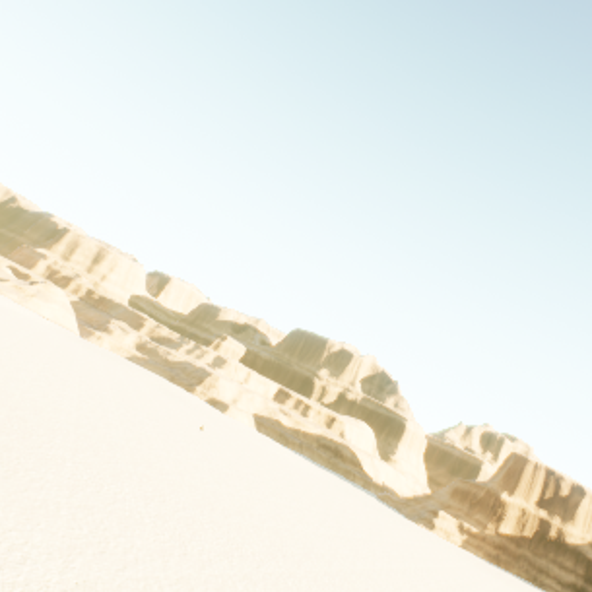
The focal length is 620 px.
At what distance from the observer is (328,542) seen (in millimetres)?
33612

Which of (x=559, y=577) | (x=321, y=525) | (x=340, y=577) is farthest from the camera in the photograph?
(x=559, y=577)

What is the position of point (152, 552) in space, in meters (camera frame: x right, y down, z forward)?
(-3.63, 6.68, 17.36)

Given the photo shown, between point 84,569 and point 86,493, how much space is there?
5.84m

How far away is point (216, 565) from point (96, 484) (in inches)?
195

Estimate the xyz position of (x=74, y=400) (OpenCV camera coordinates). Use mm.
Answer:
(-11922, 5663, 36284)

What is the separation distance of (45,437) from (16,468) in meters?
5.64

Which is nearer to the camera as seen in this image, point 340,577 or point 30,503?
point 30,503

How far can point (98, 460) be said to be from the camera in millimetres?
24618

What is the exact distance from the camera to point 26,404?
2814 cm

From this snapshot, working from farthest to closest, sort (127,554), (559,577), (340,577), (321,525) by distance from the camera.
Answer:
(559,577) → (321,525) → (340,577) → (127,554)

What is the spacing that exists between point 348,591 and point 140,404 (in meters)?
31.4

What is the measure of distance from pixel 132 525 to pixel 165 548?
4.20 ft

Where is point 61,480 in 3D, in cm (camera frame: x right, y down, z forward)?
(-676, 537, 1961)

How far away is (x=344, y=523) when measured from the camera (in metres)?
45.5

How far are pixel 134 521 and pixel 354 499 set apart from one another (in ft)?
183

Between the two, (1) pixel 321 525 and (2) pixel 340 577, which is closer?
(2) pixel 340 577

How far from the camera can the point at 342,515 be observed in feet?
163

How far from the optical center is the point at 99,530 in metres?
16.9

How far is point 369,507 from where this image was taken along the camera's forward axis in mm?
71738

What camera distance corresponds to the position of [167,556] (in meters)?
17.7

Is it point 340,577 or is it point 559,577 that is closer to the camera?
point 340,577

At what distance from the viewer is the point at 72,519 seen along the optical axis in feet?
54.9
